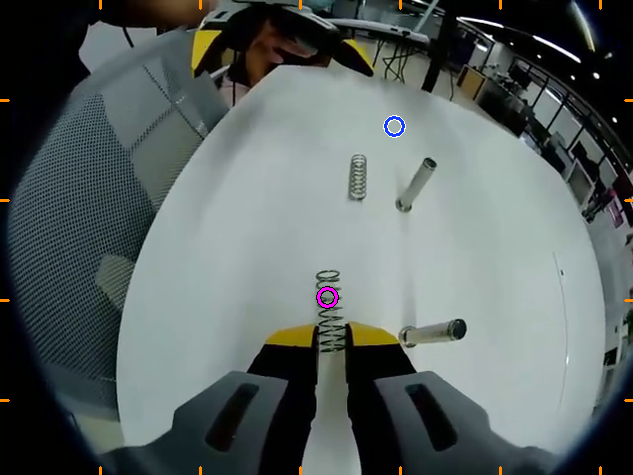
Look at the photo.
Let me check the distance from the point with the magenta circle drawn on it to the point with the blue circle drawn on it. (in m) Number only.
0.262
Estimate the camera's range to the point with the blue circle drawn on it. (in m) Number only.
0.271
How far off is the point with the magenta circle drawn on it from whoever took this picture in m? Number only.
0.139
